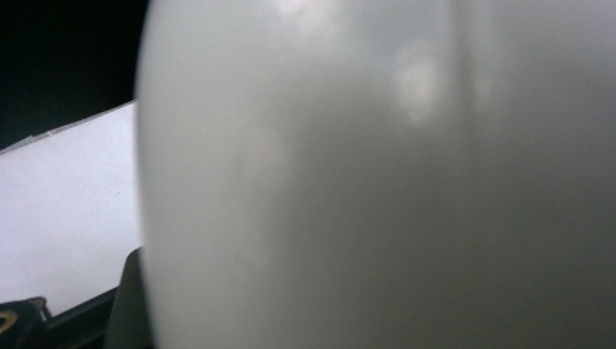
How far does point <130, 243> sit from point <77, 221> (meters)? Use a full sentence.
=> As the crow flies, point <77, 221> to point <130, 243> is 0.069m.
Seen from the camera, which is farther off, point <130, 243> or point <98, 176>? Use a full sentence.
=> Given point <130, 243> and point <98, 176>, the farther one from the lens is point <98, 176>.
How far from point <98, 176> is point <34, 188> (meters)? Use a full sentence.
=> The distance from point <34, 188> to point <98, 176> is 0.066m.
Work out which of point <70, 255> and point <58, 189> is closer to the camera. Use a full sentence.
=> Out of point <70, 255> and point <58, 189>, closest to the camera is point <70, 255>.
How much distance separates the camera from point <77, 221> (meters)? Use a full sentence.
=> The distance from the camera to point <77, 221> is 0.337m.
Camera distance of point <34, 188> (meters)? Use a full sentence.
=> From the viewpoint of this photo, point <34, 188> is 0.362m away.
I want to know how far point <112, 221> is from the camera. (in meters) Use a full sentence.
=> The depth of point <112, 221> is 0.340m.
What distance separates point <112, 221> from point <58, 189> (meters)? Use a full sentence.
=> Point <112, 221> and point <58, 189> sit about 0.088m from each other.
